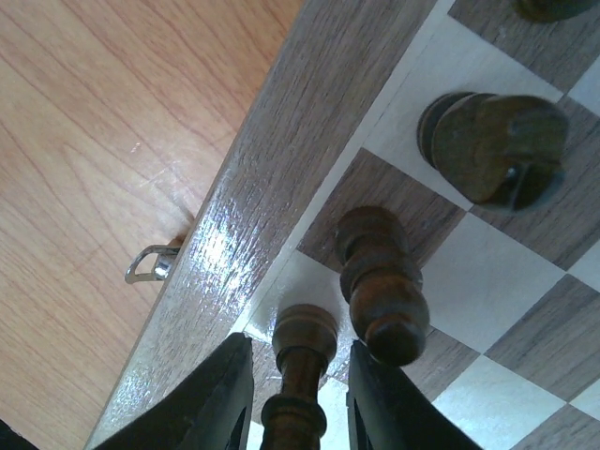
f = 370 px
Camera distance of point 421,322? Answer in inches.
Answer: 2.1 in
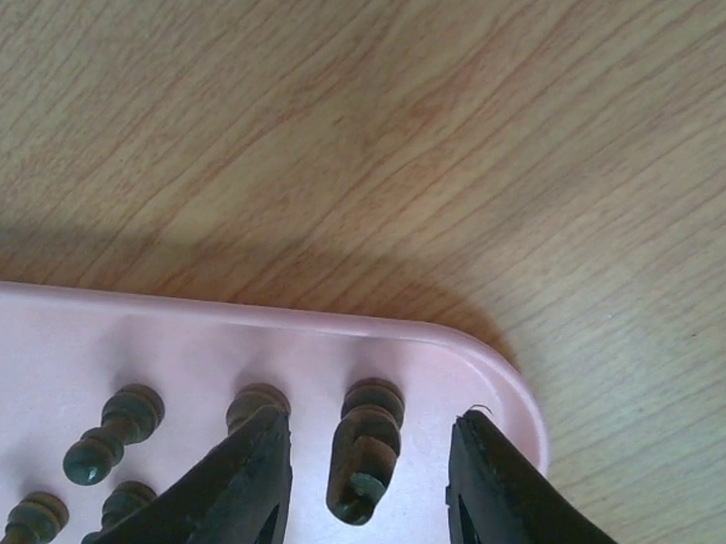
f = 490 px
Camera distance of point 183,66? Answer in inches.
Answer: 4.5 in
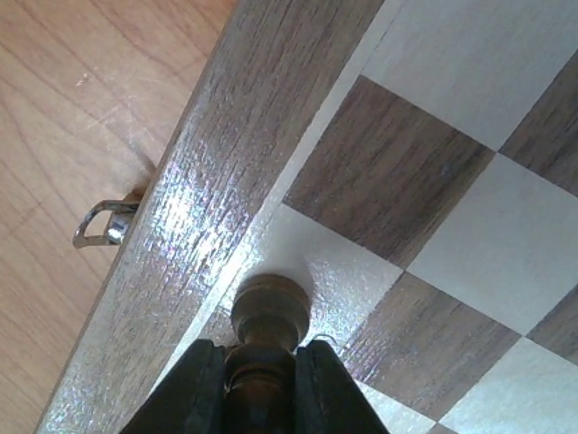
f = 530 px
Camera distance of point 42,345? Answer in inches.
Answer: 6.5 in
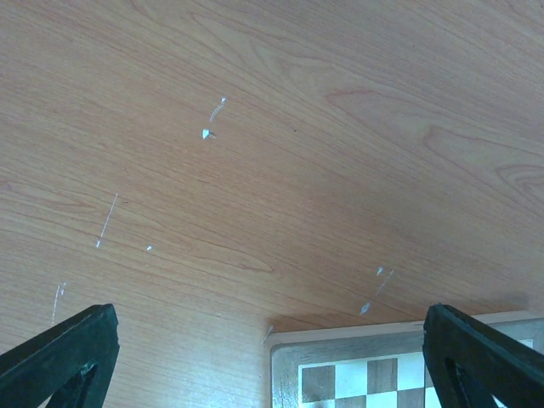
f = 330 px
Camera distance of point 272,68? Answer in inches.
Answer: 11.5 in
